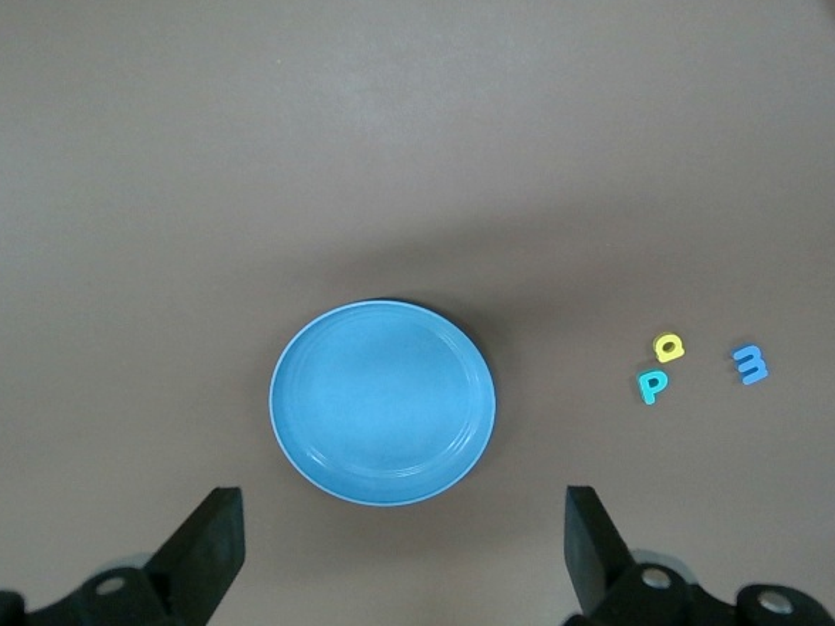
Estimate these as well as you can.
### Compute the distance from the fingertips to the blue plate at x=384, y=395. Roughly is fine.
339 mm.

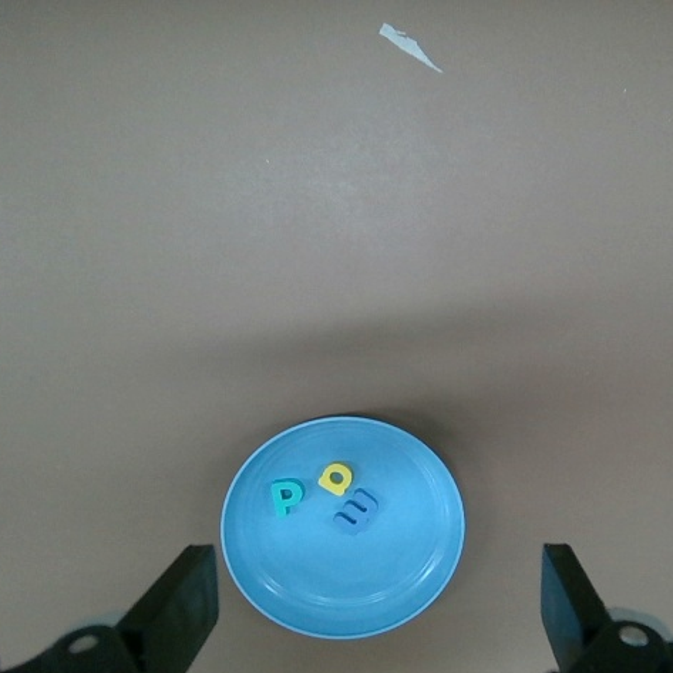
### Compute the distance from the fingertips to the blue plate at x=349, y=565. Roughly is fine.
338 mm.

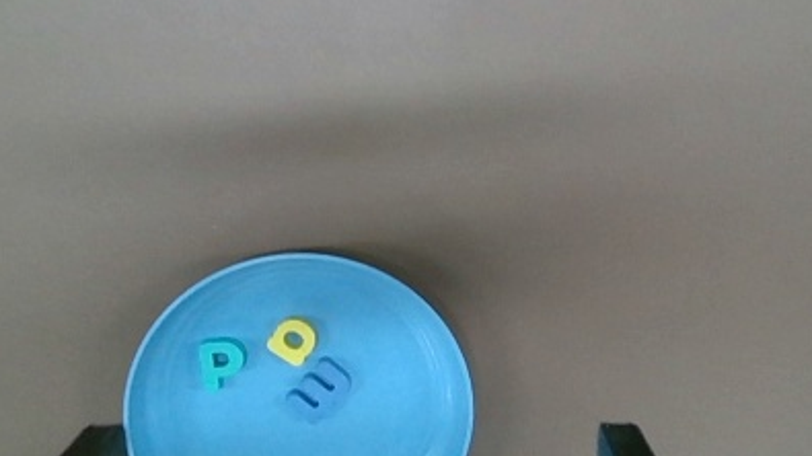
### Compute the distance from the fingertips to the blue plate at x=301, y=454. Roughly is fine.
342 mm.

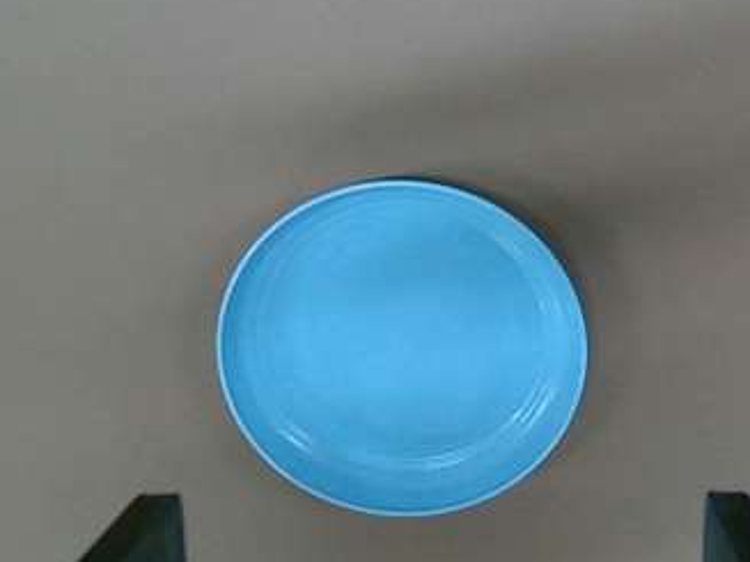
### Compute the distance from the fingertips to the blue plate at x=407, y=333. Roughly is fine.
332 mm.

